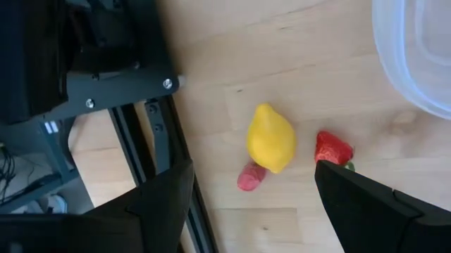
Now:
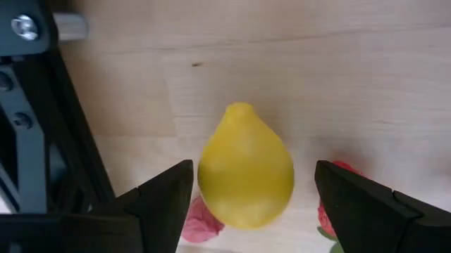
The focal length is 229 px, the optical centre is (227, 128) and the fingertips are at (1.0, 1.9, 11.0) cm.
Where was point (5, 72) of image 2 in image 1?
[154, 105]
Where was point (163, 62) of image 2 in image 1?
[223, 91]
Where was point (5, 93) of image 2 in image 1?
[153, 114]
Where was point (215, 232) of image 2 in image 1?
[258, 180]
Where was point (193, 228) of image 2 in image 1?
[246, 179]
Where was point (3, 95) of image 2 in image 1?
[151, 115]
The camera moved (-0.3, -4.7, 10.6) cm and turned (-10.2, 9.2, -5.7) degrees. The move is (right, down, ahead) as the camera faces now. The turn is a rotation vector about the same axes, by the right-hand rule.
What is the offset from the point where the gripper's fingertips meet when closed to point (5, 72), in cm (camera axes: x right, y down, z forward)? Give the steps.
Same point in image 1: (154, 105)
Lens distortion: small
Without the rotation = (154, 105) rotated by (10.2, -9.2, 5.7) degrees = (112, 49)
Disparity in x = 112 - 5 = 107 px
Pixels from centre = 112 - 227 = -115 px
Depth = (focal length * move right - pixels from centre * move ahead) / disparity = (229 * (-0.3) - (-115) * 10.6) / 107 = (-68.7 - (-1219)) / 107 = 1150.3 / 107 = 10.8 cm
Right of the camera ~ -10.6 cm
Down from the camera ~ -2.7 cm
Offset = (right, down, depth) - fingertips = (-10.6, -2.7, 10.8) - (1.0, 1.9, 11.0) = (-11.6, -4.6, -0.2) cm
Between the fingers? no
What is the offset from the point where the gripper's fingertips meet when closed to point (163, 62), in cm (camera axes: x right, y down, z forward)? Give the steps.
Same point in image 1: (223, 91)
Lens distortion: small
Without the rotation = (223, 91) rotated by (10.2, -9.2, 5.7) degrees = (191, 44)
Disparity in x = 191 - 163 = 28 px
Pixels from centre = 191 - 227 = -36 px
Depth = (focal length * move right - pixels from centre * move ahead) / disparity = (229 * (-0.3) - (-36) * 10.6) / 28 = (-68.7 - (-381.6)) / 28 = 312.9 / 28 = 11.2 cm
Right of the camera = (x - centre x) * depth / focal length = (163 - 227) * 11.2 / 229 = -3.1 cm
Down from the camera = (y - centre y) * depth / focal length = (62 - 128) * 11.2 / 229 = -3.2 cm
Offset = (right, down, depth) - fingertips = (-3.1, -3.2, 11.2) - (1.0, 1.9, 11.0) = (-4.1, -5.1, 0.2) cm
Between the fingers? no
